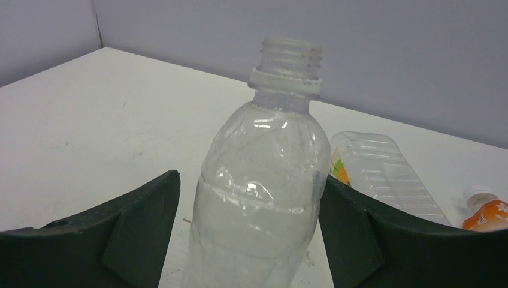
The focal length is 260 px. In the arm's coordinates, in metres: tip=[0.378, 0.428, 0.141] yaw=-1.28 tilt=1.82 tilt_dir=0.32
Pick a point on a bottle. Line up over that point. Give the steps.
Bottle: pixel (262, 181)
Spot straight below the gripper: (246, 175)
Error right in the picture ≈ 0.004 m
Error up in the picture ≈ -0.028 m
Picture right, in the arm's axes = (cos(yaw), sin(yaw)) = (cos(-1.28), sin(-1.28)) = (0.287, -0.958)
Picture up, in the arm's axes = (-sin(yaw), cos(yaw)) = (0.958, 0.287)
Move = error right × picture right + error up × picture up = 0.004 × (0.287, -0.958) + (-0.028) × (0.958, 0.287) = (-0.026, -0.012) m
New position = tip + move = (0.378, 0.428) + (-0.026, -0.012) = (0.352, 0.416) m
Distance to move = √((-0.026)² + (-0.012)²) = 0.029 m
Lined up to begin with (within 0.02 m)? 0.029 ≥ 0.02, so no
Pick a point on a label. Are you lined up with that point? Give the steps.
Label: pixel (489, 219)
Spot straight below the gripper: (246, 175)
Error right in the picture ≈ 0.256 m
Error up in the picture ≈ 0.057 m, after correcting for the viewing angle (in raw pixels, the point is below the landing spot)
Picture right, in the arm's axes = (cos(yaw), sin(yaw)) = (cos(-1.28), sin(-1.28)) = (0.287, -0.958)
Picture up, in the arm's axes = (-sin(yaw), cos(yaw)) = (0.958, 0.287)
Move = error right × picture right + error up × picture up = 0.256 × (0.287, -0.958) + 0.057 × (0.958, 0.287) = (0.128, -0.229) m
New position = tip + move = (0.378, 0.428) + (0.128, -0.229) = (0.506, 0.199) m
Distance to move = √(0.128² + (-0.229)²) = 0.262 m
Lined up (within 0.02 m)? 0.262 ≥ 0.02, so no
